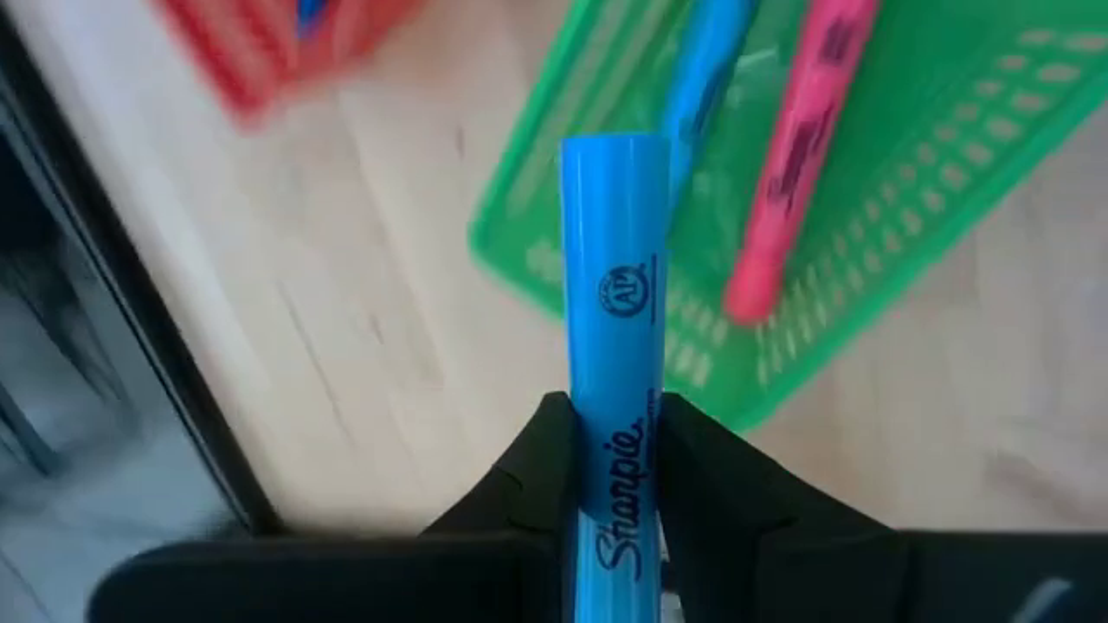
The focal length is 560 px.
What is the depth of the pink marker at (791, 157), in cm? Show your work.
Real size ≈ 1.5 cm
Edge pixels: (769, 150), (820, 166)
Apparent size = √((820 − 769)² + (166 − 150)²) = 53 px
Depth = focal length × real size / apparent size = 560 × 1.5 / 53 = 15.8 cm
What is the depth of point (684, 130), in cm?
17.0
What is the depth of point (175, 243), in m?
0.323
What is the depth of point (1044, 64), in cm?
12.5
